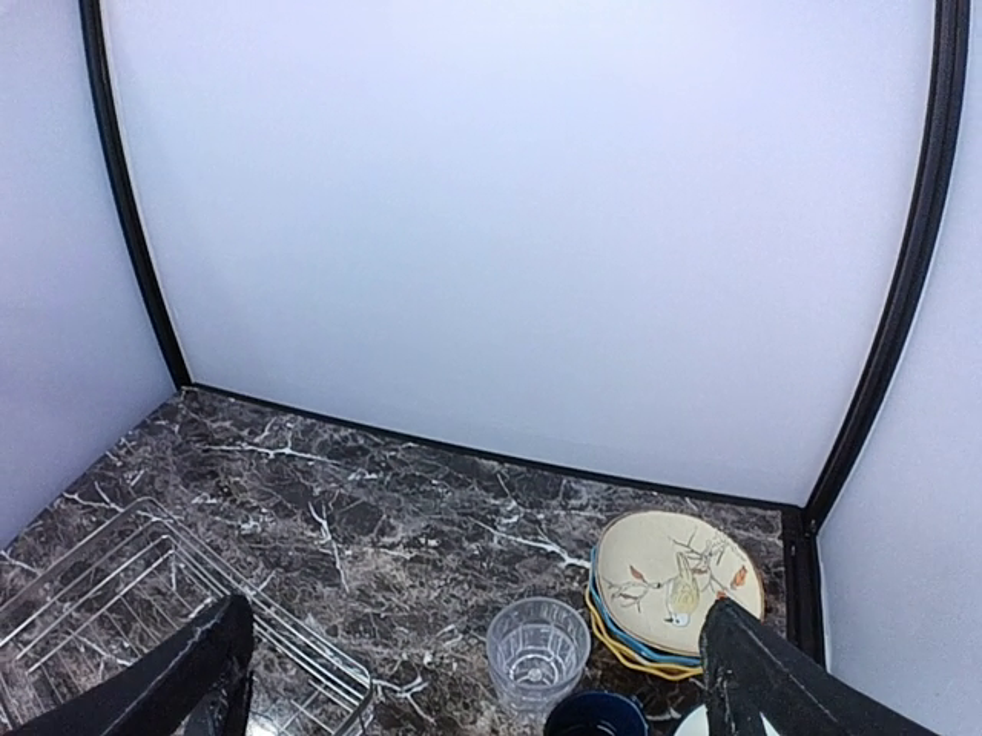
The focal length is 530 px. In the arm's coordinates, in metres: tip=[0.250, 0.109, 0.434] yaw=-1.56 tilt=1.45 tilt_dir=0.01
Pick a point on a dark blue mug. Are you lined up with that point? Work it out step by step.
Dark blue mug: pixel (591, 712)
Spot straight below the gripper: below the image
Offset right in the image ~ 0.086 m
Offset up in the image ~ 0.114 m
Image right, in the arm's axes = (cos(yaw), sin(yaw)) = (cos(-1.56), sin(-1.56)) = (0.011, -1.000)
Image up, in the arm's axes = (-sin(yaw), cos(yaw)) = (1.000, 0.011)
Move = offset right * image right + offset up * image up = 0.086 * (0.011, -1.000) + 0.114 * (1.000, 0.011) = (0.115, -0.085) m
Goal = tip + move = (0.250, 0.109) + (0.115, -0.085) = (0.365, 0.024) m
Length of the move = sqrt(0.115**2 + (-0.085)**2) = 0.143 m
Lined up (within 0.02 m)? 0.143 >= 0.02, so no
